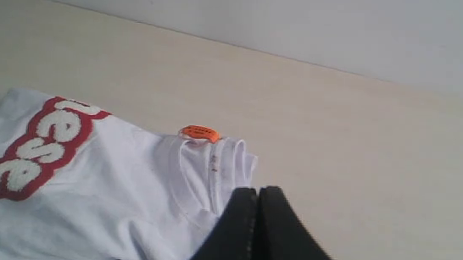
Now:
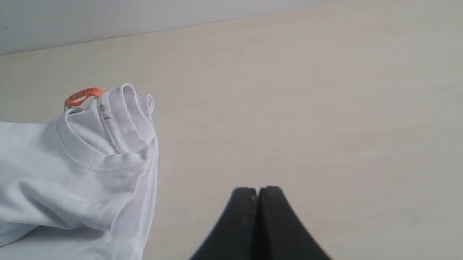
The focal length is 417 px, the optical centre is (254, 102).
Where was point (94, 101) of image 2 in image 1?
[209, 146]
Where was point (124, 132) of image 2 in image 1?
[223, 190]
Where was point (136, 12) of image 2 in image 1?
[268, 34]
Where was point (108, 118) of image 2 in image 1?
[215, 171]
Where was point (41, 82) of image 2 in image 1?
[164, 74]
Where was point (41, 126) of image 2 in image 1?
[155, 138]
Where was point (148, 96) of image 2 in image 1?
[255, 156]
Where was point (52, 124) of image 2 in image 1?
[166, 145]
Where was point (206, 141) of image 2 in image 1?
hidden
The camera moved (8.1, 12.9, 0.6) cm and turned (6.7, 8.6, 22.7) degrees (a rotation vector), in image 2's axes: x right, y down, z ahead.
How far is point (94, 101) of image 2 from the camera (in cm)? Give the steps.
Same point in image 1: (209, 146)
Lens distortion: small
With the camera's turn undone = (209, 146) rotated by (-6.7, -8.6, -22.7) degrees = (176, 224)
Shift in y = 224 − 101 = 123 px
Pixels from centre = 224 − 102 = 122 px
Depth = (focal length × move down − pixels from centre × move ahead) ÷ shift = (417 × 12.9 − 122 × 0.6) ÷ 123 = (5379.3 − 73.2) ÷ 123 = 5306.1 ÷ 123 = 43.1 cm
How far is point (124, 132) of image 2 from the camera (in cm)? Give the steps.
Same point in image 1: (223, 190)
Lens distortion: small
With the camera's turn undone = (223, 190) rotated by (-6.7, -8.6, -22.7) degrees = (207, 261)
Shift in y = 261 − 132 = 129 px
Pixels from centre = 261 − 102 = 159 px
Depth = (focal length × move down − pixels from centre × move ahead) ÷ shift = (417 × 12.9 − 159 × 0.6) ÷ 129 = (5379.3 − 95.4) ÷ 129 = 5283.9 ÷ 129 = 41.0 cm
